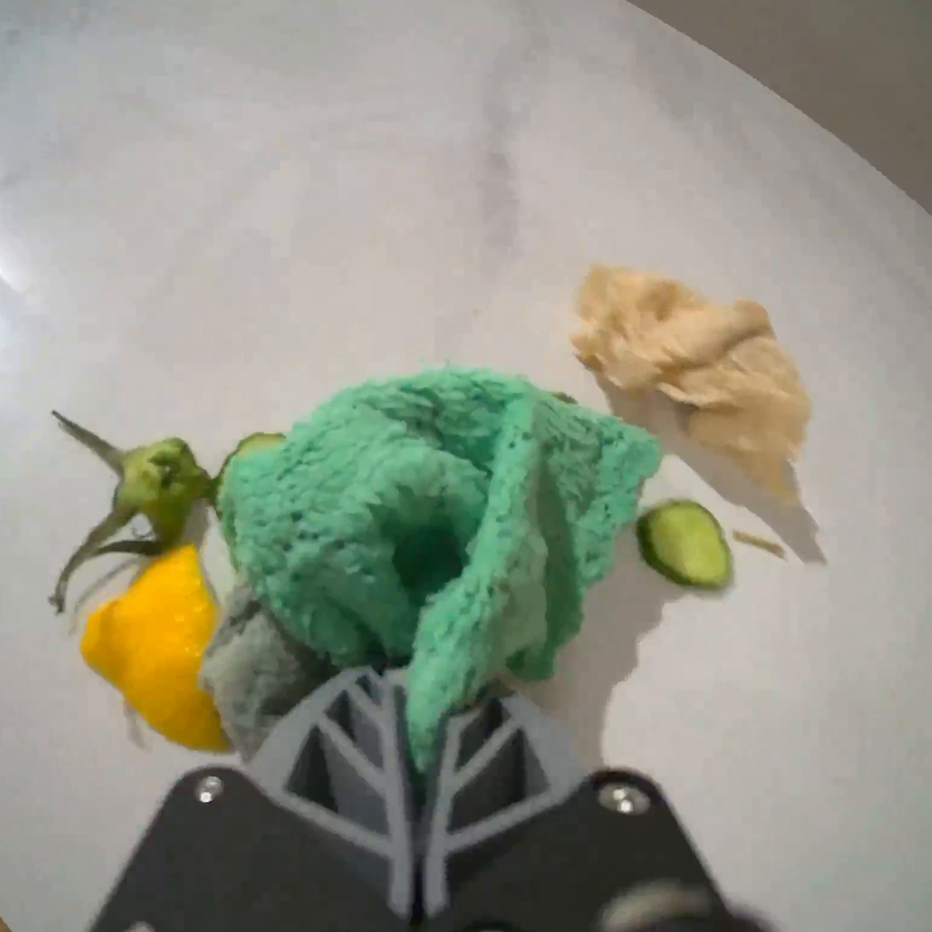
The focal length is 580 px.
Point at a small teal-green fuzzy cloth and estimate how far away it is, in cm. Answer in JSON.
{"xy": [436, 518], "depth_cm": 10.3}
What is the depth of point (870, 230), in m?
0.387
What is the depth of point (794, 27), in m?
0.599
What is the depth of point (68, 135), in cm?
18.5
